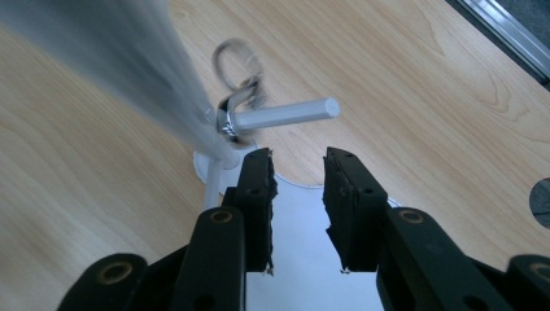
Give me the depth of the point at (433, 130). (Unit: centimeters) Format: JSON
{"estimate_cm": 27.0}
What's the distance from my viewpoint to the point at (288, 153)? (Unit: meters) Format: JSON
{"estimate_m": 0.262}
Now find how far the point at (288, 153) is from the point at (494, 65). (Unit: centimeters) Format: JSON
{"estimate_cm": 22.5}
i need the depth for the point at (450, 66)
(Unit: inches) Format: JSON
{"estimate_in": 10.9}
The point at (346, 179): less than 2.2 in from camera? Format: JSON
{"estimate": false}
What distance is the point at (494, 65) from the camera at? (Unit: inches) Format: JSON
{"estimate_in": 11.0}
